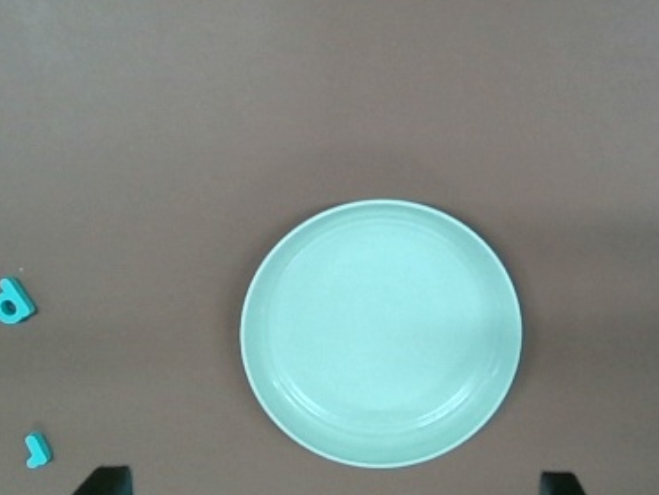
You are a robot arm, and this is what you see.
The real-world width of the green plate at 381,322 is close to 19.7 cm.
